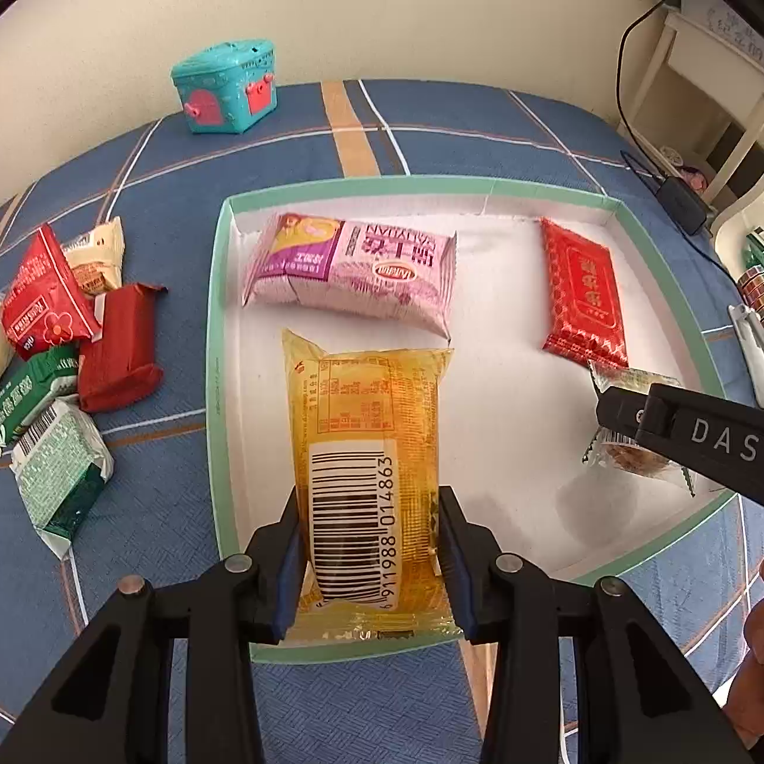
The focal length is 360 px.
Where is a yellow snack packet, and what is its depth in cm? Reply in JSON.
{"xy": [364, 446], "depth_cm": 9.6}
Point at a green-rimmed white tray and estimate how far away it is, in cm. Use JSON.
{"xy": [214, 376], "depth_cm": 14.1}
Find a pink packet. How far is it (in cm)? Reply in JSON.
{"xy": [352, 271], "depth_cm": 14.9}
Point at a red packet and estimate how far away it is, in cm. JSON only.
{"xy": [582, 293], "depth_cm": 18.1}
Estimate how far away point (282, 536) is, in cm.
8.6
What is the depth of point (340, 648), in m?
0.11
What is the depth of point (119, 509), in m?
0.14
